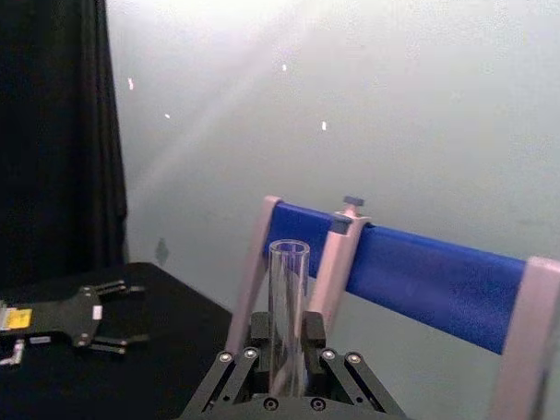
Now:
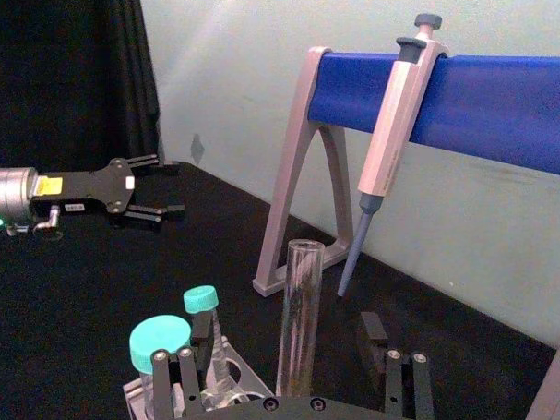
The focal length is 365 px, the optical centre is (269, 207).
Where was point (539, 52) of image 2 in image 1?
[443, 213]
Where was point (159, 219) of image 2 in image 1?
[123, 350]
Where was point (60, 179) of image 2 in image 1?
[29, 312]
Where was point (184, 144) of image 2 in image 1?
[150, 246]
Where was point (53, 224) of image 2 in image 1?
[17, 361]
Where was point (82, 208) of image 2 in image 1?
[48, 340]
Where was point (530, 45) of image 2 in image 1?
[437, 208]
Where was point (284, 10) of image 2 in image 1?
[245, 147]
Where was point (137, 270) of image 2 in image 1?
[95, 394]
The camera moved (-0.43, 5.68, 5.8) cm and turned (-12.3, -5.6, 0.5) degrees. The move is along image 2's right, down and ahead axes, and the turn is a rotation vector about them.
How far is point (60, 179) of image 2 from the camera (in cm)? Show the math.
Match in image 1: (29, 312)
Lens distortion: small
Corrected for the turn = (29, 312) rotated by (12.3, 5.6, -0.5) degrees = (85, 229)
Shift in y = 229 - 179 = 50 px
Pixels from centre = 229 - 207 = 22 px
Depth = (focal length * move down - pixels from centre * move ahead) / shift = (365 * 5.68 - 22 * 5.8) / 50 = (2073.2 - 127.6) / 50 = 1945.6 / 50 = 38.9 cm
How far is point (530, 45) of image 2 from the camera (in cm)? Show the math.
Match in image 1: (437, 208)
Lens distortion: small
Corrected for the turn = (437, 208) rotated by (12.3, 5.6, -0.5) degrees = (487, 125)
Shift in y = 125 - 45 = 80 px
Pixels from centre = 125 - 207 = -82 px
Depth = (focal length * move down - pixels from centre * move ahead) / shift = (365 * 5.68 - (-82) * 5.8) / 80 = (2073.2 - (-475.6)) / 80 = 2548.8 / 80 = 31.9 cm
